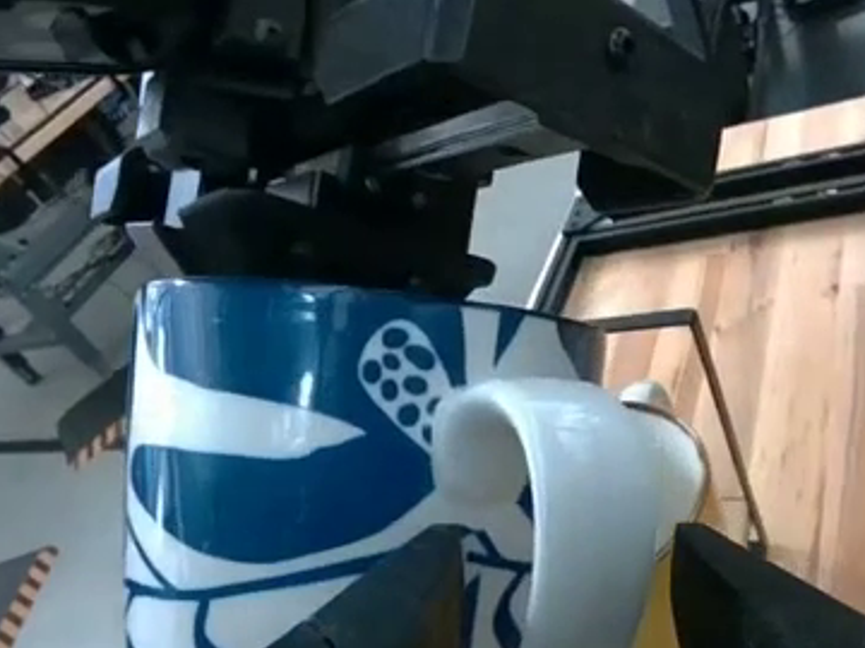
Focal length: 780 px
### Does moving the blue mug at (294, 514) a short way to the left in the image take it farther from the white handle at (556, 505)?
yes

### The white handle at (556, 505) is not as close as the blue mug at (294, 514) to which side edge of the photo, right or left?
left

